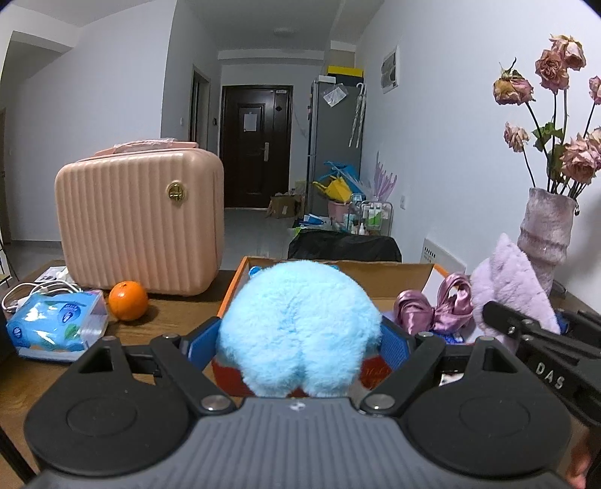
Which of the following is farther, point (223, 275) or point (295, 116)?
point (295, 116)

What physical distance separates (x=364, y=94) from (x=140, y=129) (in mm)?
2303

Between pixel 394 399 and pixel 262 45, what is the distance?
15.414 feet

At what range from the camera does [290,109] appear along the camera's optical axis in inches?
166.34

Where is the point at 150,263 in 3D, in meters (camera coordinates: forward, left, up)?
(0.403, 0.237, -0.019)

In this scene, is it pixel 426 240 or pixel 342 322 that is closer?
pixel 342 322

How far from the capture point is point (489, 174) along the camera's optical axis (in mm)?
907

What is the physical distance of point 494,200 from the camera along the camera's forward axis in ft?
2.906

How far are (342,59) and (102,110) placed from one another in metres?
2.930

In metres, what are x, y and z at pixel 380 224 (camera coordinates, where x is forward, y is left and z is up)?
(1.887, -0.561, 0.187)

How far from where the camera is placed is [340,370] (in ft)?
0.365

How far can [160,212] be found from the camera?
1.237ft

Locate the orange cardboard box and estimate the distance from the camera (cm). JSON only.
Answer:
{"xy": [394, 268], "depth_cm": 45.7}

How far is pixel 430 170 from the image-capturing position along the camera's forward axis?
1.409m

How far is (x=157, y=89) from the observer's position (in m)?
2.079

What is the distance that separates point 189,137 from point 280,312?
140.24 inches

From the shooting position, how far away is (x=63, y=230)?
36.5 cm

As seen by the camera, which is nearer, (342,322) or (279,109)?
(342,322)

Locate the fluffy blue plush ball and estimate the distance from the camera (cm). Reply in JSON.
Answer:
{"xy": [300, 324], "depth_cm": 12.0}
